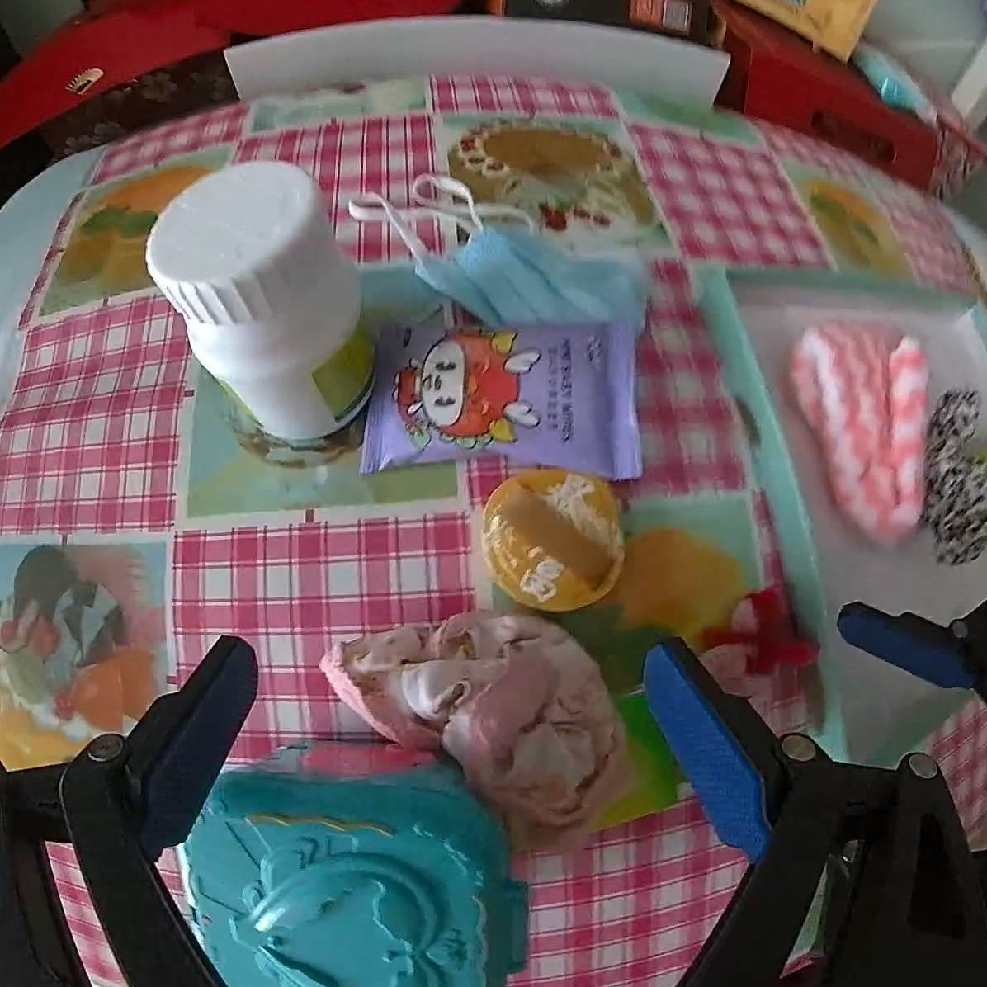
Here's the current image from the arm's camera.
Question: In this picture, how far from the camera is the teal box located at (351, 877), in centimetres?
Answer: 8.4

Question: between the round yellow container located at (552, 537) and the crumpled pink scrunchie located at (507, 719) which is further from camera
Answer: round yellow container

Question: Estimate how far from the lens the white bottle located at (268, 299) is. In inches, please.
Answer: 4.5

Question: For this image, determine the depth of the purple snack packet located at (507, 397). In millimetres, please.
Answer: 178

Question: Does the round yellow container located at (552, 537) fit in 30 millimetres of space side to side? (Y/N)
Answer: N.

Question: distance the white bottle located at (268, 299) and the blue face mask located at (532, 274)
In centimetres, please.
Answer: 12.2

